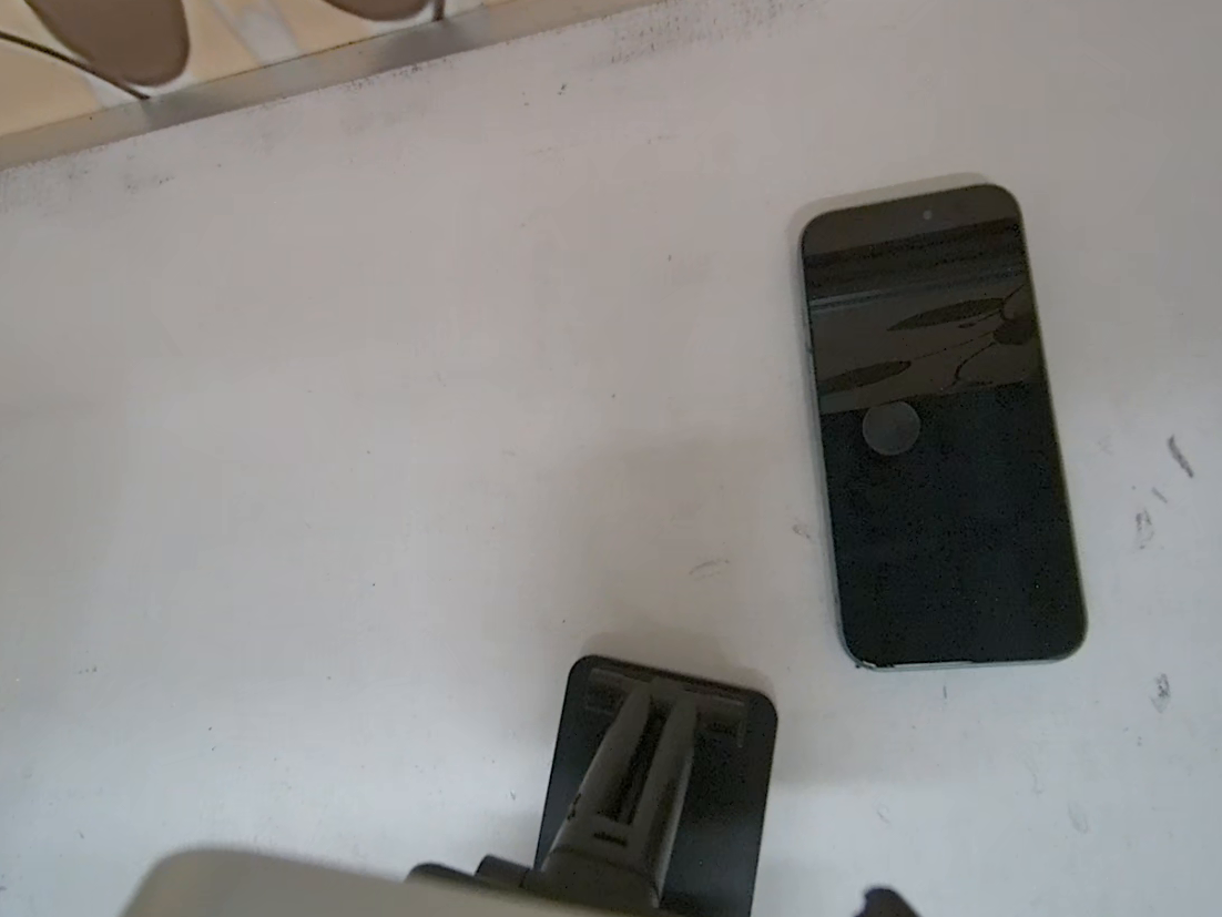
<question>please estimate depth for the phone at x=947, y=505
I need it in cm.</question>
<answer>roughly 24.0 centimeters</answer>
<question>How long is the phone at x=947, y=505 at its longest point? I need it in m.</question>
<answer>roughly 0.148 meters</answer>
